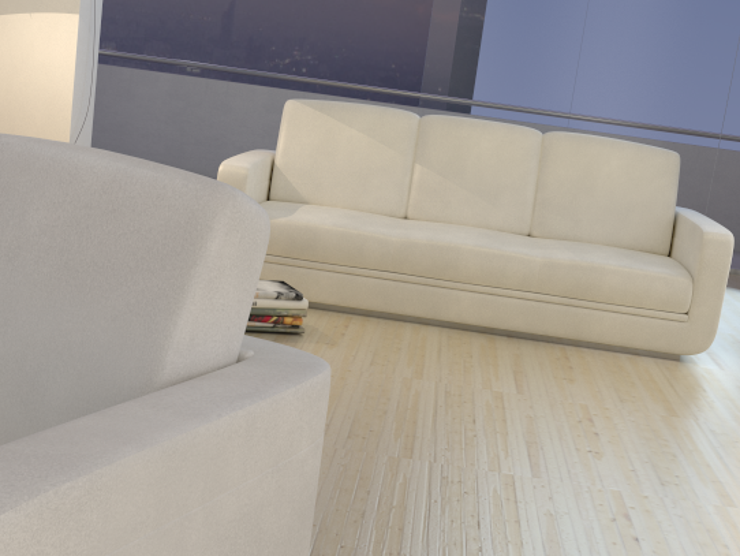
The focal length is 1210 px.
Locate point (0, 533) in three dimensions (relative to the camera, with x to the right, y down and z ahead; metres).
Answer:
(-0.36, 0.25, 1.17)

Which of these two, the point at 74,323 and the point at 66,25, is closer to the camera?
the point at 74,323

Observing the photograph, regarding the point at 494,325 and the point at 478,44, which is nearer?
the point at 494,325

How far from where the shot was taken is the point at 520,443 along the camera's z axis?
3.61 m

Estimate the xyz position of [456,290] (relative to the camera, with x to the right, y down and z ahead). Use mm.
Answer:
(364, 53, 5092)

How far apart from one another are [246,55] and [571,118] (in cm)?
608

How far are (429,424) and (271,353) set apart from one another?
6.05ft

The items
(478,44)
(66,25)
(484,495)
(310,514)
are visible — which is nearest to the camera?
(310,514)

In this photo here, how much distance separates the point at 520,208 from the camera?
18.3 ft

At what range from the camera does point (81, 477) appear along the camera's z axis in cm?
129

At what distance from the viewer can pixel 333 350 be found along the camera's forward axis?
14.7 feet

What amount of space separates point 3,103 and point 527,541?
381 centimetres

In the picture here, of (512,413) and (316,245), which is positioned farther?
(316,245)

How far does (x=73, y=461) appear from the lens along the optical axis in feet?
4.33

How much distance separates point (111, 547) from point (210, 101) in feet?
26.8

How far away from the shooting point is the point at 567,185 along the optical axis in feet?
18.3

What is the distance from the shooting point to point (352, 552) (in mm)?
2629

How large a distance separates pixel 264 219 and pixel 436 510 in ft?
4.35

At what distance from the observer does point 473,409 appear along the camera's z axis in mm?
3922

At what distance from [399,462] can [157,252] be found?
1.68 m

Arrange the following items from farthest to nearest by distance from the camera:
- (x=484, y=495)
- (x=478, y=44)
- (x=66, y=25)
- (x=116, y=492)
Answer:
(x=478, y=44), (x=66, y=25), (x=484, y=495), (x=116, y=492)

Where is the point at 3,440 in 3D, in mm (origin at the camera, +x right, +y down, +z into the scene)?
(-537, 238, 1763)

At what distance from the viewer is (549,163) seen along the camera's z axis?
18.4ft
